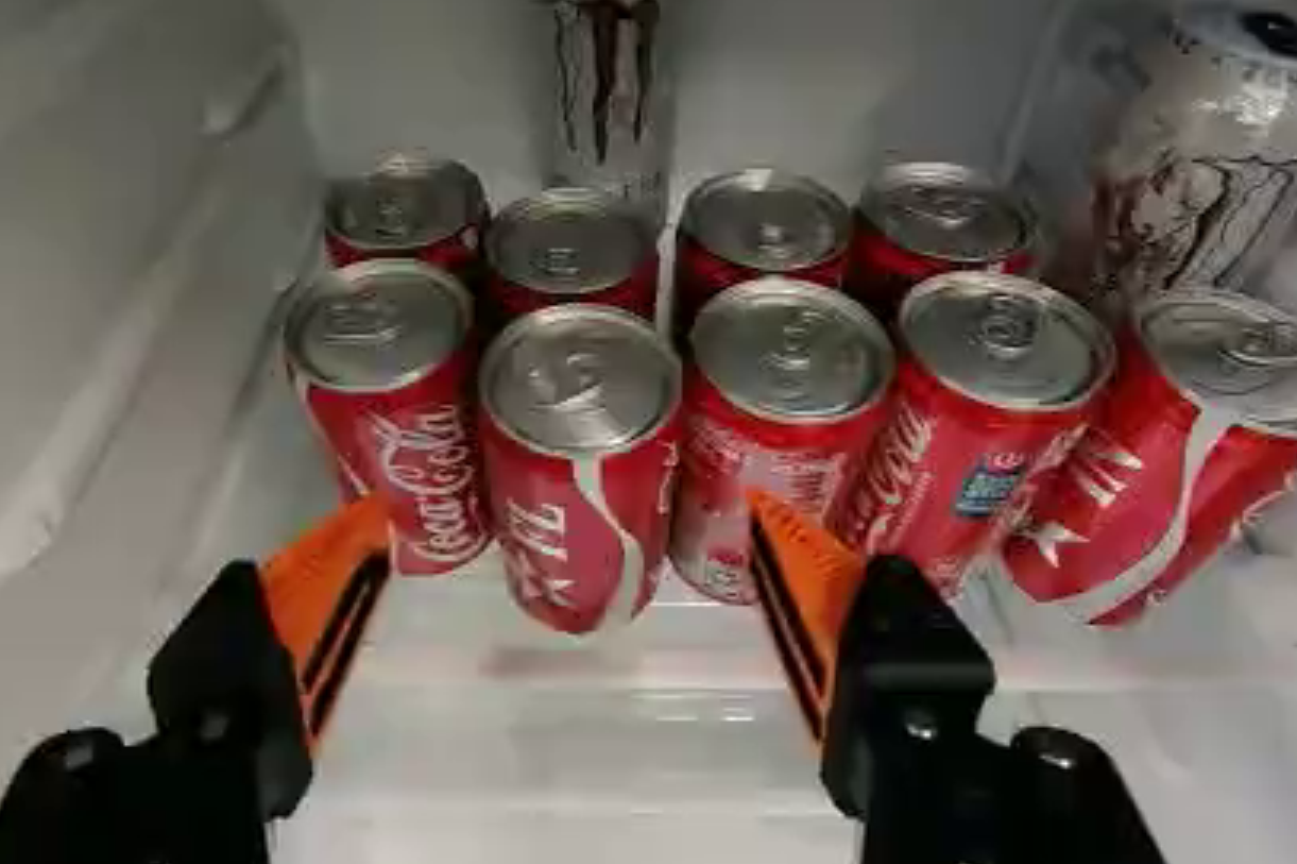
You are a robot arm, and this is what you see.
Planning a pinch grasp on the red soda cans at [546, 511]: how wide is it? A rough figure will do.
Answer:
around 2 in
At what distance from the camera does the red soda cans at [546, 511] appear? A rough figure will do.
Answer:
around 8 in
